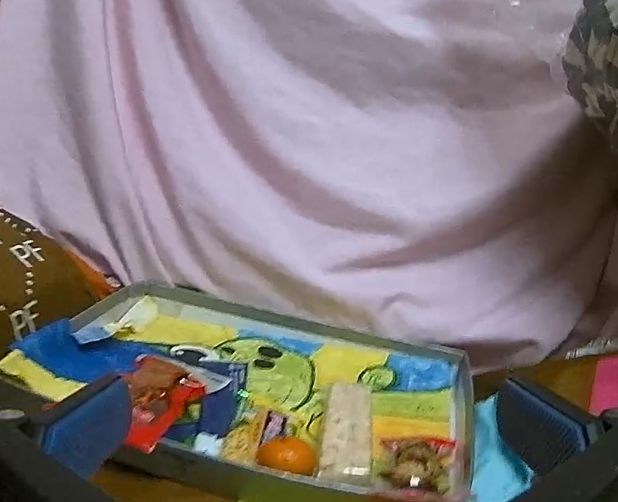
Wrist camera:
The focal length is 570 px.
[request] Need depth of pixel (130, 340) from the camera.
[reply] 524 mm.
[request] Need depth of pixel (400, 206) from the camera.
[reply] 559 mm.
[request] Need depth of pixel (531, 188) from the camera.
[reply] 563 mm.
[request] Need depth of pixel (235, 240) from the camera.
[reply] 560 mm.
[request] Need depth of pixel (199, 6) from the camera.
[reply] 586 mm.
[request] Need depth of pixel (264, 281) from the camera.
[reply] 560 mm.
